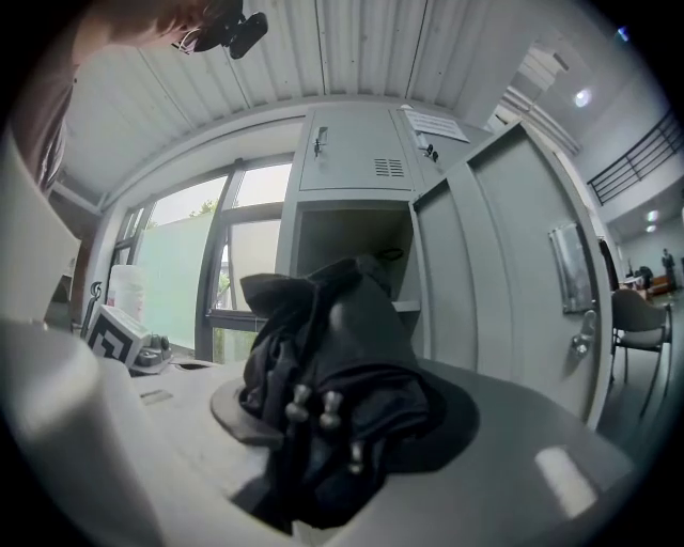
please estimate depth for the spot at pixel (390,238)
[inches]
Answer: roughly 20.4 in
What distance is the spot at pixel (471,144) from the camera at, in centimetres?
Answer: roughly 37.5 cm
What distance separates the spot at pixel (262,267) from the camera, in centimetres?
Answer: roughly 112.7 cm
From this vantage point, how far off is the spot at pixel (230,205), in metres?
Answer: roughly 1.209 m
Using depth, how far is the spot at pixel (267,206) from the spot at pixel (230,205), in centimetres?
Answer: roughly 43.3 cm
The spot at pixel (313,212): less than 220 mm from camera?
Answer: no
